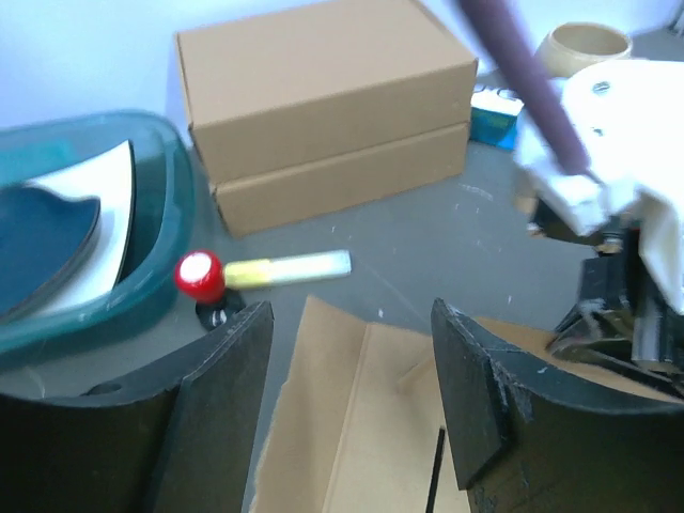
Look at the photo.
Which way, and how far, should the hand shift sideways to be centered on the ready-made cardboard box at [326, 106], in inches? Use a full sentence.

The left-right offset of the ready-made cardboard box at [326, 106] with respect to the end effector is 0.8 inches left.

Along the tool's pointing axis, how far past the tip is the ready-made cardboard box at [326, 106], in inches? Use a full sentence.

Measured along the approach axis, the fingertips are short of the ready-made cardboard box at [326, 106] by 9.7 inches.

